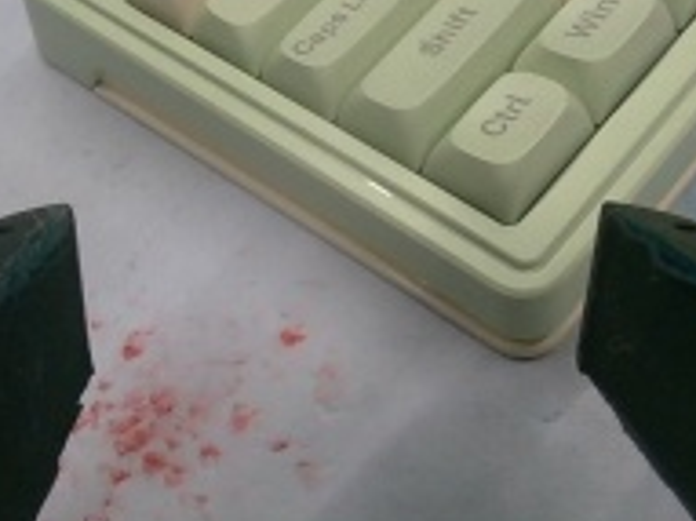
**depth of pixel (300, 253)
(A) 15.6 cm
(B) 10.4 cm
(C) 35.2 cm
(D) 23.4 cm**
A

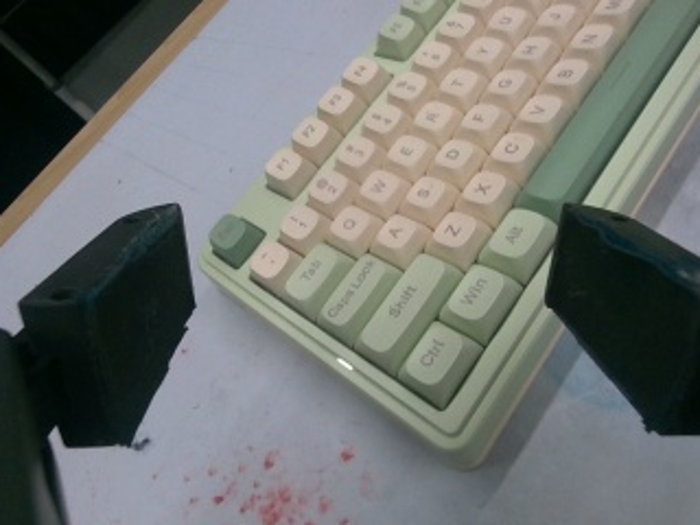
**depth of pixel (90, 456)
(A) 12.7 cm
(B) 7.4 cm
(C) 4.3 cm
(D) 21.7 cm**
D

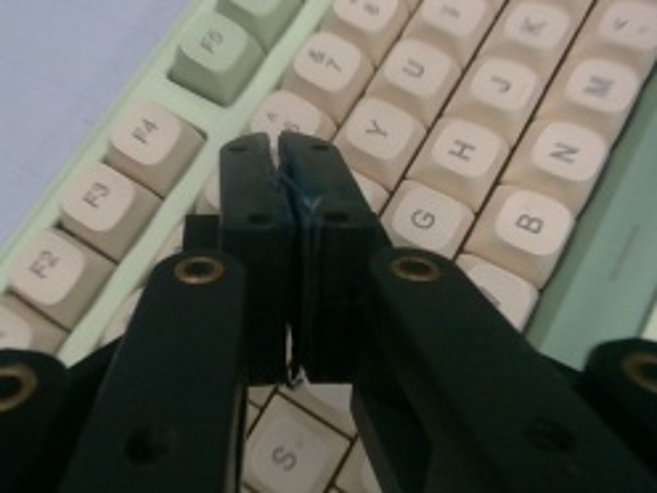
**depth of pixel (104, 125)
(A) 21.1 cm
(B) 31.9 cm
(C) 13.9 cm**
C

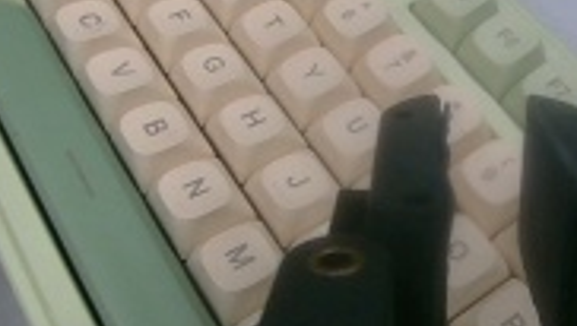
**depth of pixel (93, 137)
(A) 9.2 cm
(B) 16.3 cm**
B

